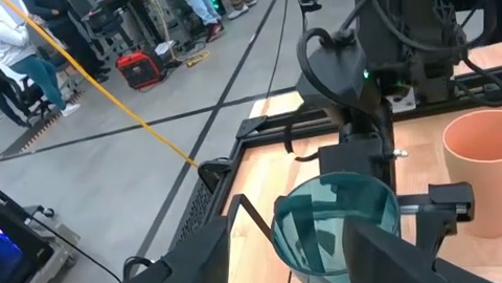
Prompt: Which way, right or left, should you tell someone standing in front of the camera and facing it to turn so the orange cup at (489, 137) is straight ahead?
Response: left

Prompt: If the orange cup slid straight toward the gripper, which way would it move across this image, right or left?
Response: left

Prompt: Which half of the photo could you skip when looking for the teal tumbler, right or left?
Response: left

